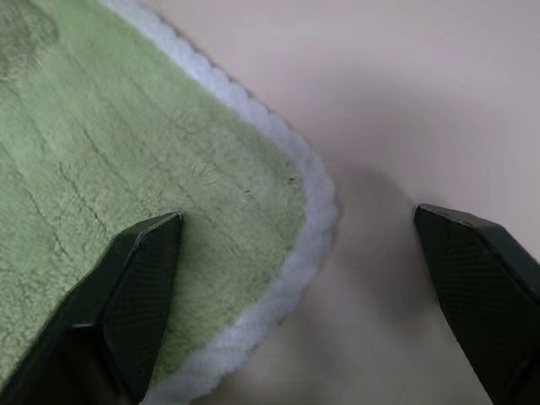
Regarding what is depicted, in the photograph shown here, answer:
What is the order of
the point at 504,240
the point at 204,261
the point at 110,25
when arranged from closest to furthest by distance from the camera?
the point at 504,240
the point at 204,261
the point at 110,25

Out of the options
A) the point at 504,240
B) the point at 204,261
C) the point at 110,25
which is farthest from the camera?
the point at 110,25

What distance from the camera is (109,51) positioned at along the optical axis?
0.13m

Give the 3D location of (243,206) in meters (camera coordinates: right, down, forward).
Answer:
(-0.007, 0.001, 0.100)

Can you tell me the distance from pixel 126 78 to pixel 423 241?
11.6 centimetres

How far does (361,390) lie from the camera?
0.08m

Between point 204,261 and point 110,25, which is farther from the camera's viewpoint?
point 110,25

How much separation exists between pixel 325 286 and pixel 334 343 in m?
0.01

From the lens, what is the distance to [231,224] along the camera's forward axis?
0.323 feet

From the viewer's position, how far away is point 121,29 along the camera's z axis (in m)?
0.14

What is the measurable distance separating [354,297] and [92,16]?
0.15 m

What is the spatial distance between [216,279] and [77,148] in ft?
0.22

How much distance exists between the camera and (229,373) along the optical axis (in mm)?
82

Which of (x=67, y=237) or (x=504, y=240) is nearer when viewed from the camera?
(x=504, y=240)

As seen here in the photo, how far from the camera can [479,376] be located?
68 millimetres

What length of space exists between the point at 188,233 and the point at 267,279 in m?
0.03

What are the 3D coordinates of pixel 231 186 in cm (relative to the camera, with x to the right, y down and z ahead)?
(-1.1, -0.5, 10.3)

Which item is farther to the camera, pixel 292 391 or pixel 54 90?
pixel 54 90

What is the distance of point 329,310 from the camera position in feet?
0.28

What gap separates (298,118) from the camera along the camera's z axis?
0.367ft

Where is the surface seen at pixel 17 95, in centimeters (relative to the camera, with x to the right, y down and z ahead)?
(-9.2, -3.9, 12.2)

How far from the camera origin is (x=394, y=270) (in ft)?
0.30
